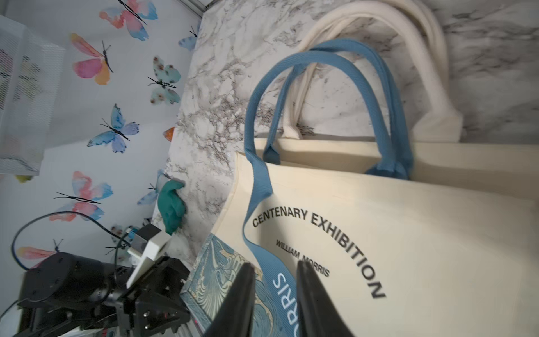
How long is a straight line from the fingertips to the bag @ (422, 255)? From the end effector fingertips to the bag @ (422, 255) it is 120 millimeters.
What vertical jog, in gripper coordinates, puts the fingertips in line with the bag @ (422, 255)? In the gripper's frame, the vertical correction needed to align with the bag @ (422, 255) is 29 millimeters down.
